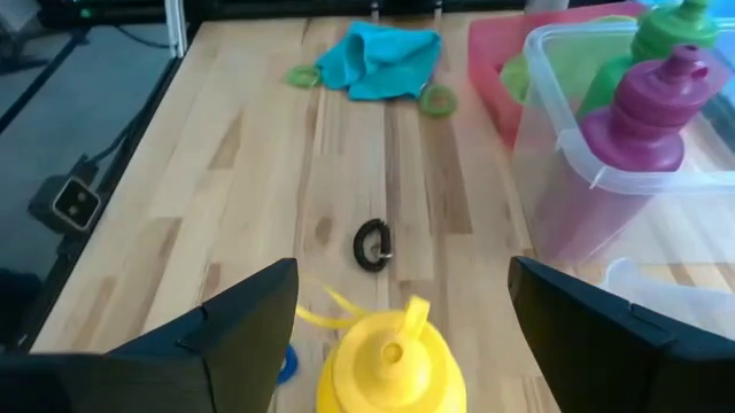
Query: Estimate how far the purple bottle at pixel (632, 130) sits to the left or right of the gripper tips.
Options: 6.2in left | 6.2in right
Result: 6.2in right
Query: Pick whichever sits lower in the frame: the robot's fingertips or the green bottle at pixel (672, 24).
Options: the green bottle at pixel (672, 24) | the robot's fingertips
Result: the robot's fingertips
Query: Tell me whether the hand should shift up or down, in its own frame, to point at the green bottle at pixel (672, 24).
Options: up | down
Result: up
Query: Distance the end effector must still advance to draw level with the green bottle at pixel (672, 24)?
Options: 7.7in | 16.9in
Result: 7.7in
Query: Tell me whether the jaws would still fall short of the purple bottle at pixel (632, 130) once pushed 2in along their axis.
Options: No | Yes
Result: Yes
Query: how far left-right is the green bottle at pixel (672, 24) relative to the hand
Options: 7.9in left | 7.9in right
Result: 7.9in right
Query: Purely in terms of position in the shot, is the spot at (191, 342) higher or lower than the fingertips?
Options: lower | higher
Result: lower
